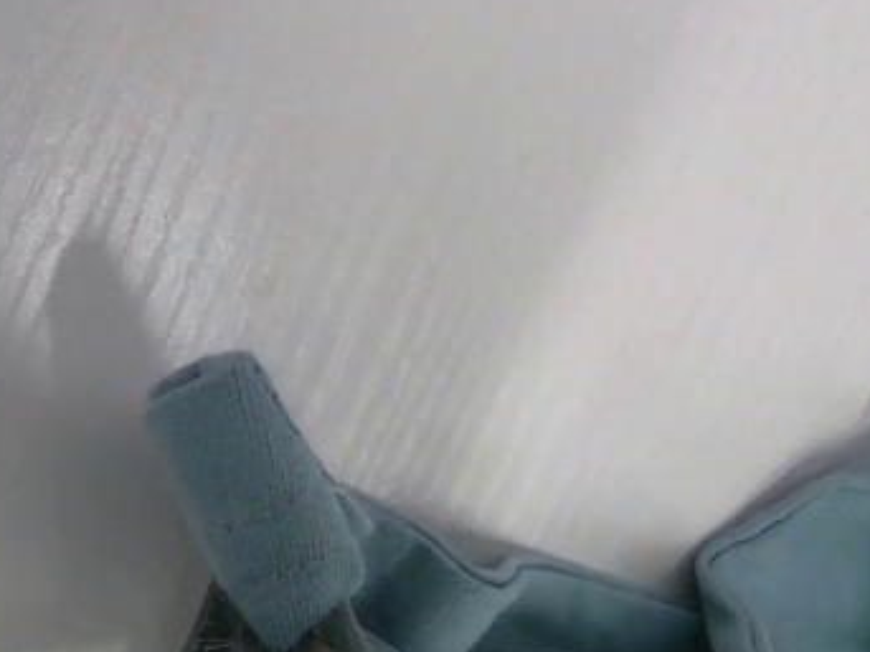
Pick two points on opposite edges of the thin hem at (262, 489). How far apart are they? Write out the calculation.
Real size ≈ 1.7 cm
Endpoints: (194, 533), (316, 455)
Apparent size = sqrt((316 - 194)^2 + (533 - 455)^2) = 145 px
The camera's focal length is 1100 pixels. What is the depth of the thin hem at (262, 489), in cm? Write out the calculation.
Distance from the camera = focal length * real size / apparent size = 1100 * 1.7 / 145 = 12.9 cm
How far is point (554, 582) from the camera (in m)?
0.18
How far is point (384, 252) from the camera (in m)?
0.14
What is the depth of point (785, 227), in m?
0.17
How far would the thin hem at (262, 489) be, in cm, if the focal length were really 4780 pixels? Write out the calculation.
Distance from the camera = focal length * real size / apparent size = 4780 * 1.7 / 145 = 56.0 cm
